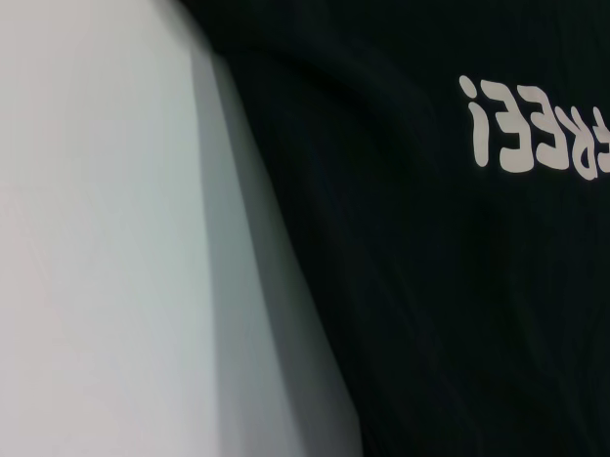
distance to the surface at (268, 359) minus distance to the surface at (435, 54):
-10.9 centimeters
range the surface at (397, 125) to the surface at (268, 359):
11.6 centimeters
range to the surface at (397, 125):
25.3 centimeters
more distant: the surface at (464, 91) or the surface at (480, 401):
the surface at (464, 91)
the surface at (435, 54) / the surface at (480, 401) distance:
17.0 centimeters
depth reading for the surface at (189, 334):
18.1 centimeters
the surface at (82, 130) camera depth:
18.1 centimeters
